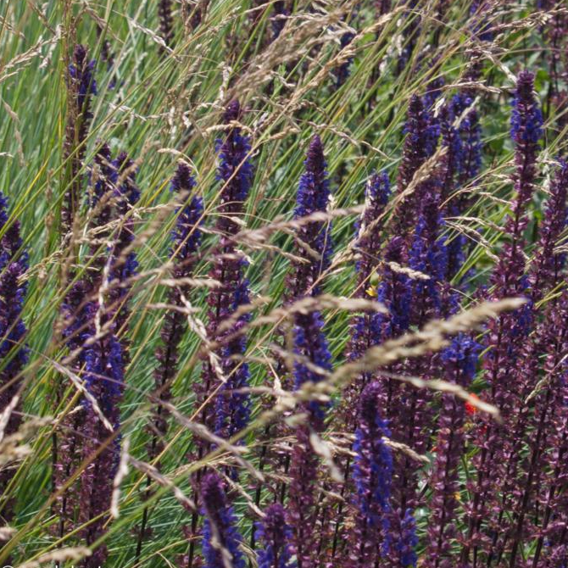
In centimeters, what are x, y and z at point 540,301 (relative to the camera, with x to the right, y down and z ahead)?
(88, 6, 312)

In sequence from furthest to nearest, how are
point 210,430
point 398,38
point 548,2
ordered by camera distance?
point 548,2
point 398,38
point 210,430

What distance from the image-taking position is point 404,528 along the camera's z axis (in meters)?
2.25

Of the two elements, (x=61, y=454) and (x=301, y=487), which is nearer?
(x=301, y=487)

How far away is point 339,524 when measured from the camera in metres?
2.72

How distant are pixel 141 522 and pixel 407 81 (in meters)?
2.30

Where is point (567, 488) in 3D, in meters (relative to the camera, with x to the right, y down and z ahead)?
(0.94, 0.68, 3.01)

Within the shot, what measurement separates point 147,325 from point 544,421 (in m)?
1.72

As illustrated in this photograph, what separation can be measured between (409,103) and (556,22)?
109 inches

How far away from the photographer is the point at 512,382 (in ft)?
9.32

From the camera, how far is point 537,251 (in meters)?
3.25

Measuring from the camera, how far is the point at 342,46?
5.37 metres

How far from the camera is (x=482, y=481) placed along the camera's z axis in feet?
9.06

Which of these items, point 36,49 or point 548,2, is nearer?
point 36,49

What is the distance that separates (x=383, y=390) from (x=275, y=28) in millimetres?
3009

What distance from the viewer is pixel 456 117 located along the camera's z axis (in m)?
4.17

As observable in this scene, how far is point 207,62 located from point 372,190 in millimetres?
2449

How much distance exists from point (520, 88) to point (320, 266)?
0.92 m

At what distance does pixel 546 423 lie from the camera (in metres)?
2.84

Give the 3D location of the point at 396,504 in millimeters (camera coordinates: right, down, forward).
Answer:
(295, 579, 2382)

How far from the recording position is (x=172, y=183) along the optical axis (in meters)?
2.67

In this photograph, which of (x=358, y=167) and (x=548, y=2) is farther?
(x=548, y=2)

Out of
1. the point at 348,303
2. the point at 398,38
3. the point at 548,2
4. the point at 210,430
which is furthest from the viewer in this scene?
the point at 548,2
